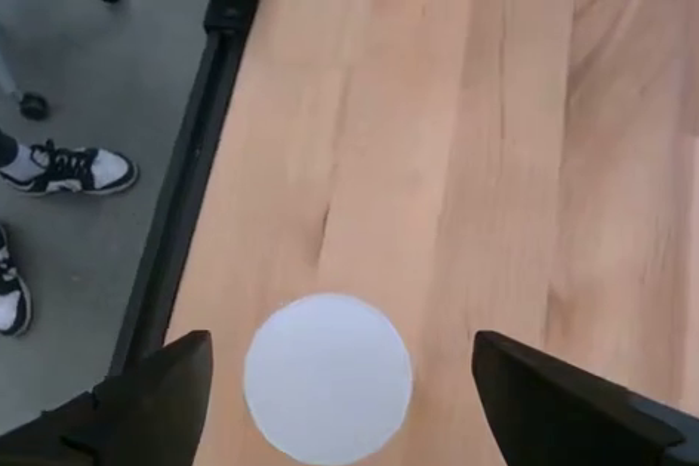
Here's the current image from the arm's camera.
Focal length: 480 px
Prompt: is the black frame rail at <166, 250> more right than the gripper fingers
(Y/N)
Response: N.

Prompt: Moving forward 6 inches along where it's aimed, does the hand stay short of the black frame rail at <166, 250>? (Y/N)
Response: N.

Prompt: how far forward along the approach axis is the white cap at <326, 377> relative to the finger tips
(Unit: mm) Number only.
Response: 13

